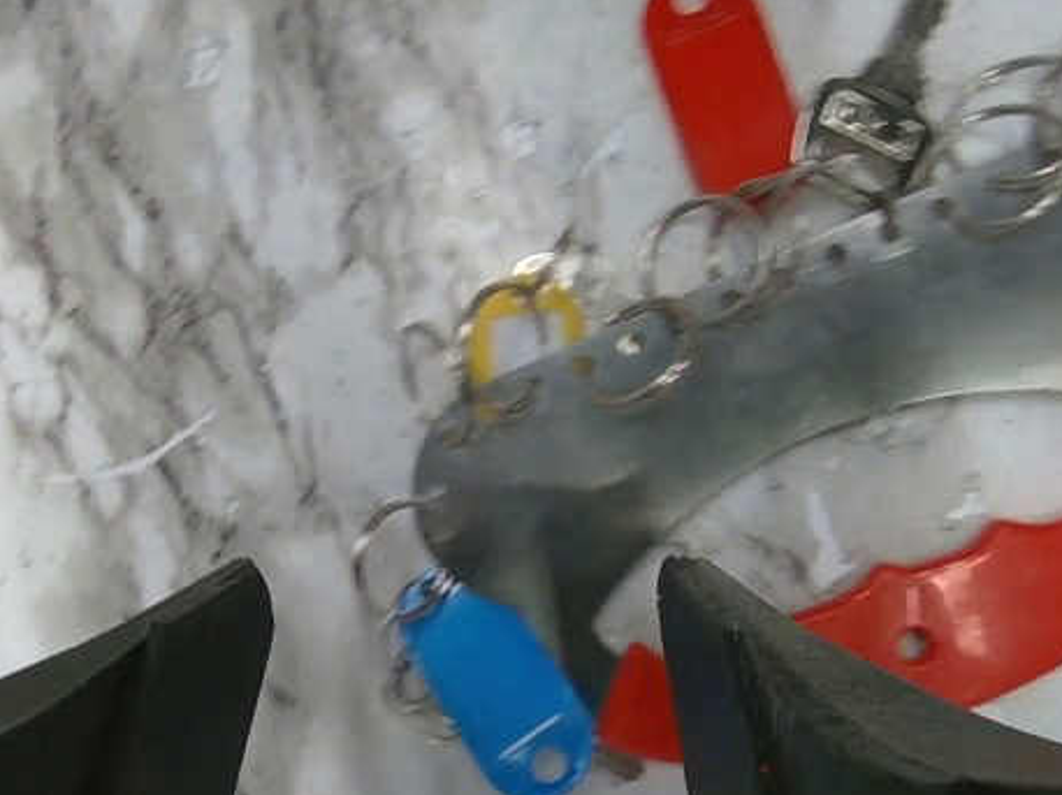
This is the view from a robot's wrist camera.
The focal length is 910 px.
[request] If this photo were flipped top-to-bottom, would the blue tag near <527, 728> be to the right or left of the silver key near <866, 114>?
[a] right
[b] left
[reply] [b]
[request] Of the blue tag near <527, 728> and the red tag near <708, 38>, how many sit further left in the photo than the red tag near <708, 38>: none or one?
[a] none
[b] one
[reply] [b]
